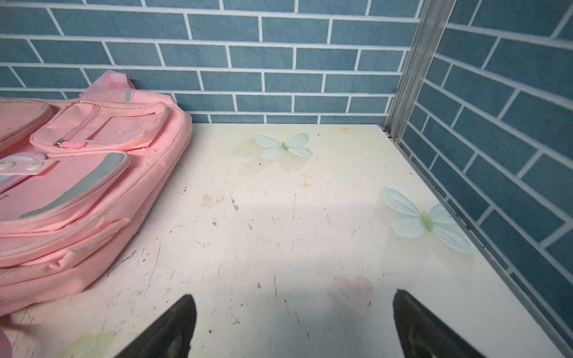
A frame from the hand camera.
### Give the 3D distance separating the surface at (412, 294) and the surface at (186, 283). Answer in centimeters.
About 21.3 centimeters.

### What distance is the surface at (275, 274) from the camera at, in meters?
About 0.199 meters.

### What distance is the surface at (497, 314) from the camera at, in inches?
About 7.1 inches.

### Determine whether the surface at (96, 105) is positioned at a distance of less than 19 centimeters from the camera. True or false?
False.

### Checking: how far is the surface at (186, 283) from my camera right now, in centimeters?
About 18.9 centimeters.

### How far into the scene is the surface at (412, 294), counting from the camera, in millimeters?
About 190 millimeters.

